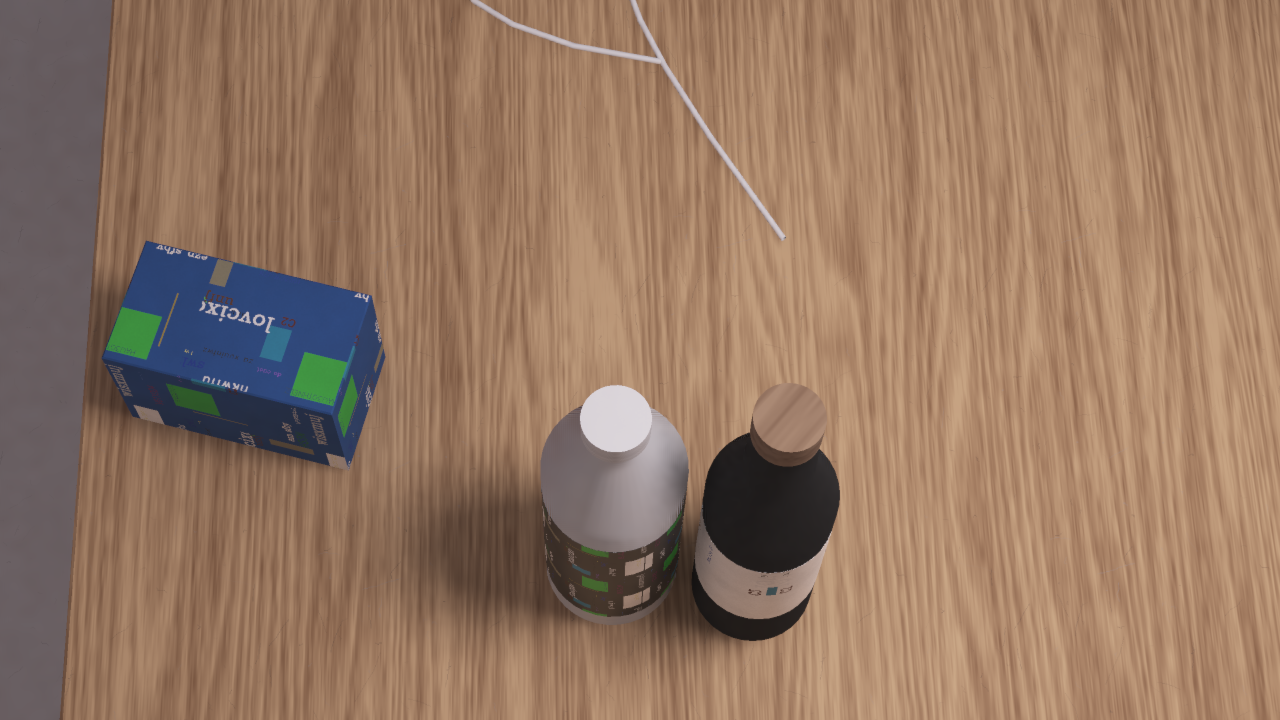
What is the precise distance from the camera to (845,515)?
1.12 m

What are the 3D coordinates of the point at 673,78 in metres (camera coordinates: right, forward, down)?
(0.018, 1.210, -0.154)

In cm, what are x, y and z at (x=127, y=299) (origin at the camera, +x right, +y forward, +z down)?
(-24.8, 107.0, -2.9)

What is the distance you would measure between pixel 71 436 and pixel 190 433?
0.91 m

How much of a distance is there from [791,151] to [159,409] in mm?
362

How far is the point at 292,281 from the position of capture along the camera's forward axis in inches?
42.33

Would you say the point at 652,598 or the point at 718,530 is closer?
the point at 718,530

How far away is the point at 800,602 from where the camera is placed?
105.9 centimetres

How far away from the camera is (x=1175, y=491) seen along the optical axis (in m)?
1.13

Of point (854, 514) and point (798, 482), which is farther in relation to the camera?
point (854, 514)

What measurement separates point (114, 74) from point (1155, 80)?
0.57 meters

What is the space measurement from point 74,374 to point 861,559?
1.10 metres

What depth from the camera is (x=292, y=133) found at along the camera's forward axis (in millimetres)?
1196

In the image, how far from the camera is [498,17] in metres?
1.22

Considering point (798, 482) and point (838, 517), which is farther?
point (838, 517)

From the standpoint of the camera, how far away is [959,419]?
44.90 inches

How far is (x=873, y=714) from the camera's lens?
1.08 meters

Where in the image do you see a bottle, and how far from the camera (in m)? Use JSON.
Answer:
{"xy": [766, 518], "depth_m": 0.946}
